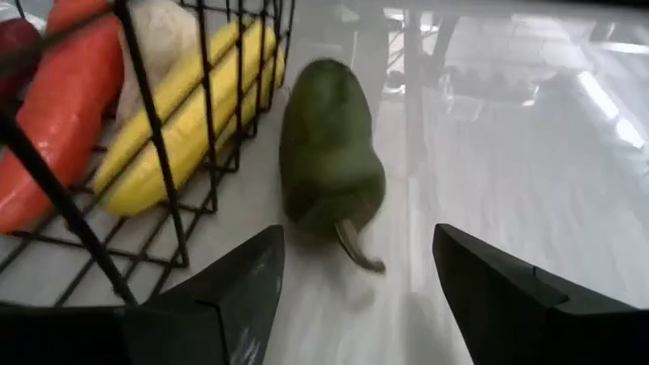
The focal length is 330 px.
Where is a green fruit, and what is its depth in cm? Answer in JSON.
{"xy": [330, 162], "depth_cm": 12.7}
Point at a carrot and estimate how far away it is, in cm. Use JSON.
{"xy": [73, 91], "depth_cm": 14.8}
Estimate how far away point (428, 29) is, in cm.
31.2
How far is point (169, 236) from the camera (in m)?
0.142
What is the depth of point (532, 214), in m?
0.162
